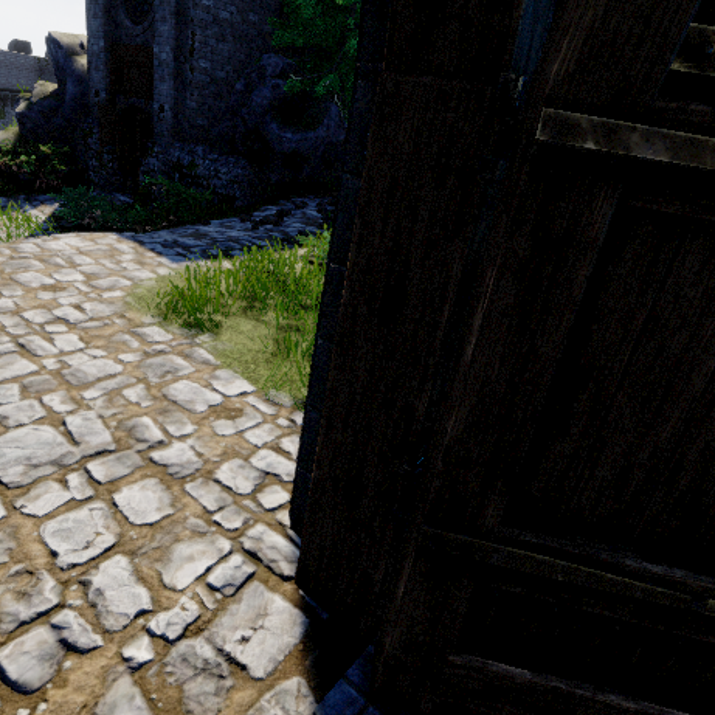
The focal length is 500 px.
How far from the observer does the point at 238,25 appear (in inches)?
532

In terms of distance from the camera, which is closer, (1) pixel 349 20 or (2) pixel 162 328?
(2) pixel 162 328

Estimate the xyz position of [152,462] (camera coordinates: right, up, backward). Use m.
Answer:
(-1.22, -0.62, -2.96)

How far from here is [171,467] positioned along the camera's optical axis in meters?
2.95

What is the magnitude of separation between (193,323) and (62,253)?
2.42 m

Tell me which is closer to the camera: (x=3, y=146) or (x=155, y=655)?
(x=155, y=655)

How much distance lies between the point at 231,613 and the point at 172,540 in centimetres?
51

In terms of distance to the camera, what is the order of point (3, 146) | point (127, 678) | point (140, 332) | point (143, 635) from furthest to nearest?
point (3, 146) > point (140, 332) > point (143, 635) > point (127, 678)

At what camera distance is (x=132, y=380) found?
146 inches

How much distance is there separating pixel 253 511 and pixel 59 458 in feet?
3.87

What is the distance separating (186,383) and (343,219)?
92.4 inches

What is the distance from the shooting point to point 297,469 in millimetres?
2610

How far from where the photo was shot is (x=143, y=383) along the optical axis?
3.69m

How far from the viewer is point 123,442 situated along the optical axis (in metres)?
3.08

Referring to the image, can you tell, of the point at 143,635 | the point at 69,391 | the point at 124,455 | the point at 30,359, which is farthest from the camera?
the point at 30,359

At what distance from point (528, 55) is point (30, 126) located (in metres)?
20.0

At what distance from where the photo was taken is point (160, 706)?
6.11 feet

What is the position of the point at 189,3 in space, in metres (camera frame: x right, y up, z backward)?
(-4.43, 9.33, -12.42)

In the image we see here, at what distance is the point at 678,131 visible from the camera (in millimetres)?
1043

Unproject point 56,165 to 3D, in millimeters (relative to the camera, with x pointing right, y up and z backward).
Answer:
(-9318, 5963, -14792)

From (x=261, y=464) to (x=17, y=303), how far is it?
3.13 m

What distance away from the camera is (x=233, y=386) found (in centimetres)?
387

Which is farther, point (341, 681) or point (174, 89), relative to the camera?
point (174, 89)
